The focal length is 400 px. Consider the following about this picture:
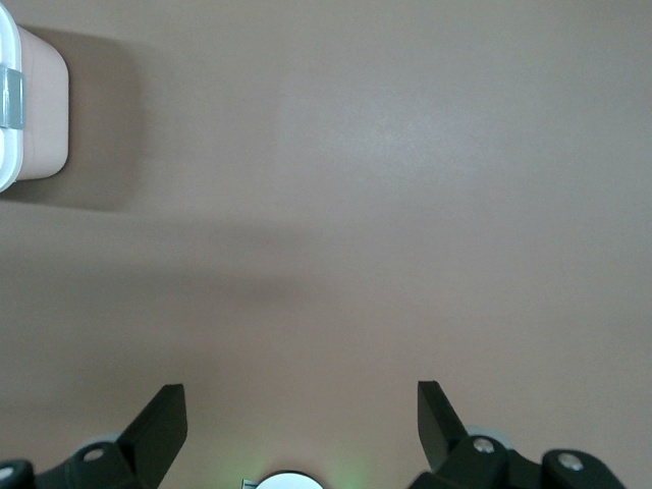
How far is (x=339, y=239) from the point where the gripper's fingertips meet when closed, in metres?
0.473

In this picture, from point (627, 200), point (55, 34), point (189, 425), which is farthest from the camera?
point (189, 425)

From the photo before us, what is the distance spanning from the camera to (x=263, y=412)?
68.6 cm

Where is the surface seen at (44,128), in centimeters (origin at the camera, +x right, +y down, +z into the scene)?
(-37.4, -15.4, 51.4)

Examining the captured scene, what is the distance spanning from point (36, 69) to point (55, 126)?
7.7 centimetres

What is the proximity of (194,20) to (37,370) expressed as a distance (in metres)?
0.631

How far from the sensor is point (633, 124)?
59.9 centimetres

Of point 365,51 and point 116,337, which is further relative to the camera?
point 116,337

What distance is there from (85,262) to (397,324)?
0.523 metres

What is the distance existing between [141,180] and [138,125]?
8.3 centimetres

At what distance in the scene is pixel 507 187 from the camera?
61.7 centimetres

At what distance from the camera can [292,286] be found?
2.117ft

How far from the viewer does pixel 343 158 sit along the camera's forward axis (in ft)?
1.996

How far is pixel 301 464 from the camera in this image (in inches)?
27.77

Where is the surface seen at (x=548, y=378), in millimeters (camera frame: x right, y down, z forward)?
(380, 228, 674)

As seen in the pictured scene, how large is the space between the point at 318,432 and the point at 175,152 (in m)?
0.529

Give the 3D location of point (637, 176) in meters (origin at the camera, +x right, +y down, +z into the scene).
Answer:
(0.485, -0.109, 0.613)

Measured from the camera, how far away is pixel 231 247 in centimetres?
63.3

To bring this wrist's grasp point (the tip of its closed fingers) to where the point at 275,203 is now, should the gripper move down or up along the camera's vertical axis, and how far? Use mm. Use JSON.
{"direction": "up", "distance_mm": 127}

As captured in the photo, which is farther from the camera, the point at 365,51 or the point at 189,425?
the point at 189,425

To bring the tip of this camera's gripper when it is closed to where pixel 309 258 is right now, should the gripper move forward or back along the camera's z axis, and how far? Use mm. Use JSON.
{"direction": "forward", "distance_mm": 473}

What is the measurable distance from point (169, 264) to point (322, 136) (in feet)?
1.050

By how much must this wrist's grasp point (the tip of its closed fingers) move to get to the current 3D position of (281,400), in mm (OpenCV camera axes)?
(-70, 209, 518)

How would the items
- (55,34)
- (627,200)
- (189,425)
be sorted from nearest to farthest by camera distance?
(55,34) → (627,200) → (189,425)

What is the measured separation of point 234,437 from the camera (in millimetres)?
695

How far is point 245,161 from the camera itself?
61.0 centimetres

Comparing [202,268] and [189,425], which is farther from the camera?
[189,425]
